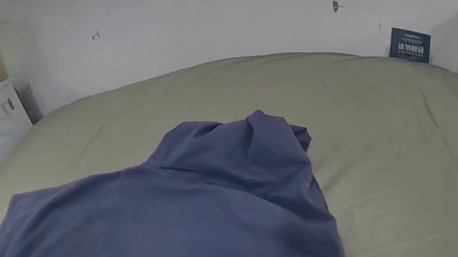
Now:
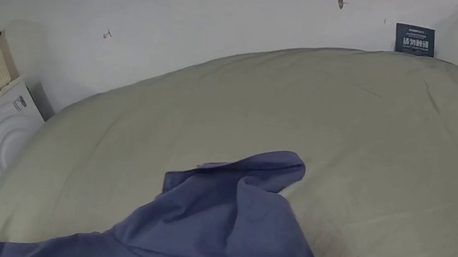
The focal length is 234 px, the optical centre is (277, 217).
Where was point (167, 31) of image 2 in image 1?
[157, 33]
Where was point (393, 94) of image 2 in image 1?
[390, 106]
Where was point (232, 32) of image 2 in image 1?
[224, 35]
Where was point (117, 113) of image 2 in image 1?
[104, 121]
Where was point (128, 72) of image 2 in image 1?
[117, 74]
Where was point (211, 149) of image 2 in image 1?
hidden
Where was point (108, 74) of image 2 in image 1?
[97, 77]
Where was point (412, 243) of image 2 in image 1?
out of view
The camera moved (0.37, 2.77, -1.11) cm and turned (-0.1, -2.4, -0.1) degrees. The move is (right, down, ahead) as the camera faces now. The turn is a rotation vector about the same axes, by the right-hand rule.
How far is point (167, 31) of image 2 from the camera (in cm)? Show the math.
Match in image 1: (157, 33)
Lens distortion: too large to triangulate
Depth by eye ≈ 67.1 cm
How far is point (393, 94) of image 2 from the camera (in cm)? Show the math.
Match in image 1: (390, 106)
Lens distortion: too large to triangulate
Depth by eye ≈ 36.7 cm
